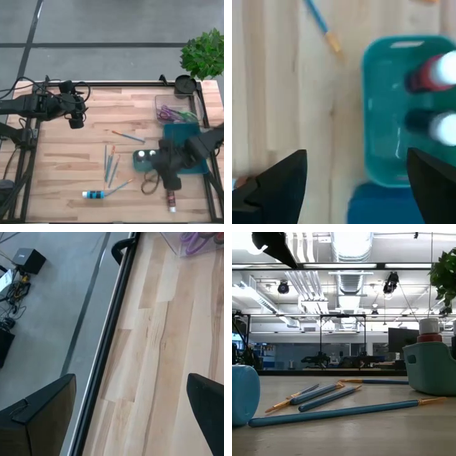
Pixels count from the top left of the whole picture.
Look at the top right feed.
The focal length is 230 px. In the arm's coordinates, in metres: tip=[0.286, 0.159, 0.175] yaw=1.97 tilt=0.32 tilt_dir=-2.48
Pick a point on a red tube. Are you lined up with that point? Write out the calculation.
Red tube: at (446, 69)
Going straight down, the gripper lands at: (361, 132)
Error right in the picture ≈ 0.069 m
Error up in the picture ≈ 0.059 m
Picture right, in the arm's axes = (cos(yaw), sin(yaw)) = (cos(1.97), sin(1.97)) = (-0.389, 0.921)
Picture up, in the arm's axes = (-sin(yaw), cos(yaw)) = (-0.921, -0.389)
Move = error right × picture right + error up × picture up = 0.069 × (-0.389, 0.921) + 0.059 × (-0.921, -0.389) = (-0.081, 0.041) m
New position = tip + move = (0.286, 0.159) + (-0.081, 0.041) = (0.205, 0.200) m
Length of the move = √((-0.081)² + 0.041²) = 0.091 m
Lined up (within 0.02 m)? 0.091 ≥ 0.02, so no
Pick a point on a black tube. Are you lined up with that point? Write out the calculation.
Black tube: at (442, 128)
Going straight down, the gripper lands at: (361, 132)
Error right in the picture ≈ 0.068 m
Error up in the picture ≈ 0.010 m
Picture right, in the arm's axes = (cos(yaw), sin(yaw)) = (cos(1.97), sin(1.97)) = (-0.389, 0.921)
Picture up, in the arm's axes = (-sin(yaw), cos(yaw)) = (-0.921, -0.389)
Move = error right × picture right + error up × picture up = 0.068 × (-0.389, 0.921) + 0.010 × (-0.921, -0.389) = (-0.036, 0.059) m
New position = tip + move = (0.286, 0.159) + (-0.036, 0.059) = (0.250, 0.218) m
Length of the move = √((-0.036)² + 0.059²) = 0.069 m
Lined up (within 0.02 m)? 0.069 ≥ 0.02, so no
